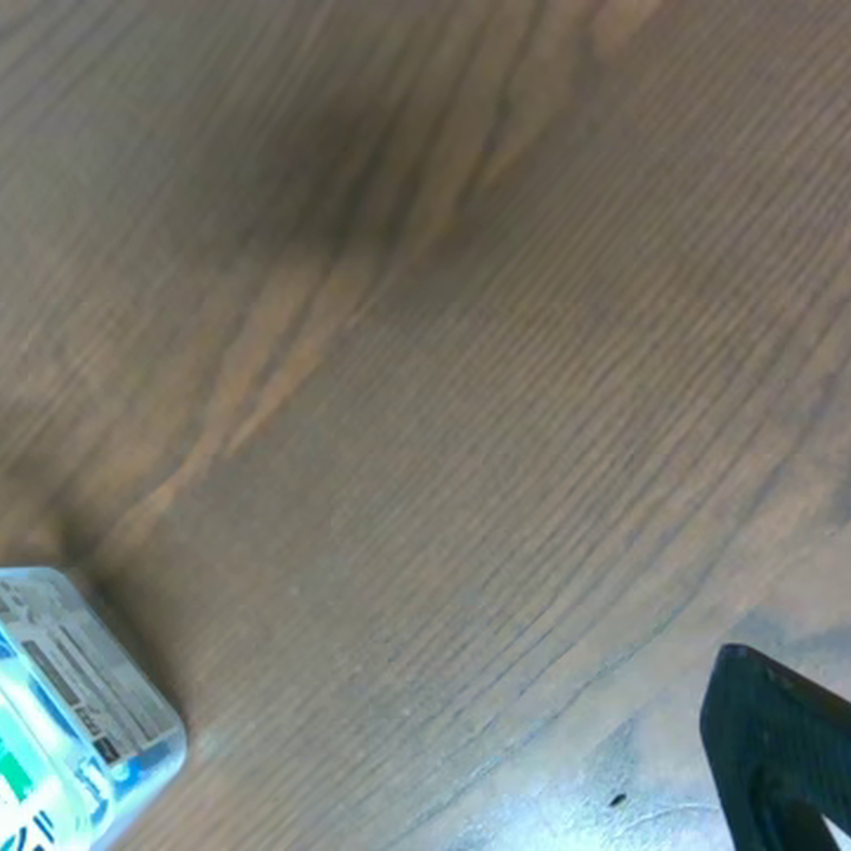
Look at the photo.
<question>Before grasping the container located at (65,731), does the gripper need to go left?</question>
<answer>yes</answer>
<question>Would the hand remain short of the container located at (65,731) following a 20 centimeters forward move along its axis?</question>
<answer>no</answer>
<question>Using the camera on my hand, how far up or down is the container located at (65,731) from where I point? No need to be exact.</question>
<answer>down by 14 centimeters</answer>
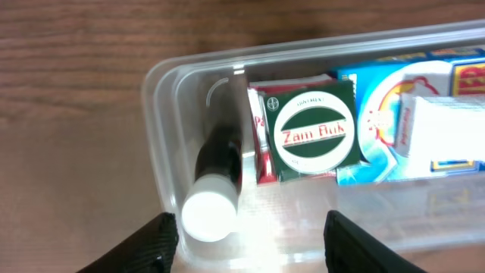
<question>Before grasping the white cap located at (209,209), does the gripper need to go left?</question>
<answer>yes</answer>
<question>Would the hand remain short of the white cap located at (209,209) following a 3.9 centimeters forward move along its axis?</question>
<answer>no</answer>
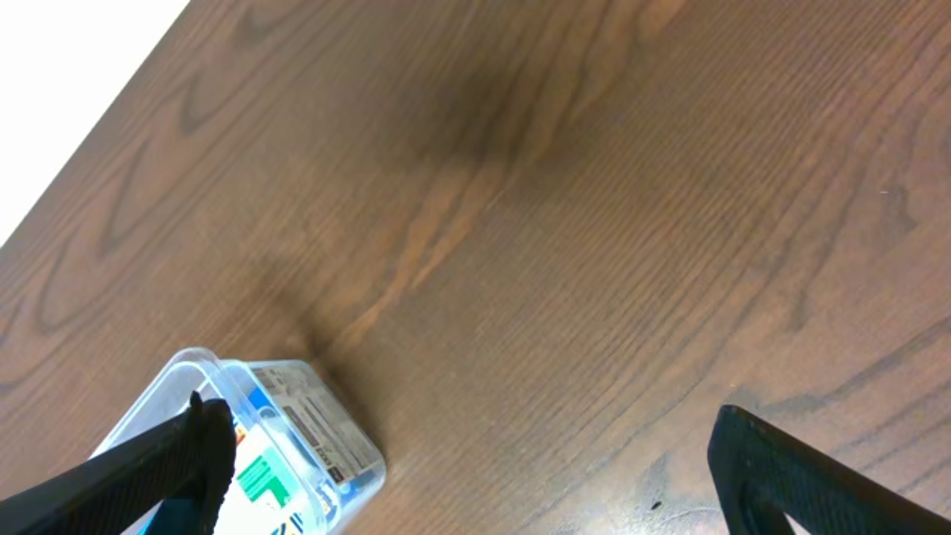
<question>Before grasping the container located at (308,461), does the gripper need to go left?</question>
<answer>yes</answer>
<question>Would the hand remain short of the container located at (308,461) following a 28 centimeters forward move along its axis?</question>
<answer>no</answer>
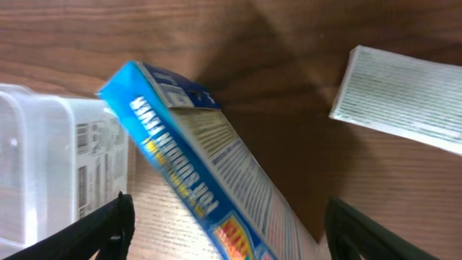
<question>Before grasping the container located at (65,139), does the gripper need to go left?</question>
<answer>yes</answer>
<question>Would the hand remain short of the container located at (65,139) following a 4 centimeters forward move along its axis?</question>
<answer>yes</answer>
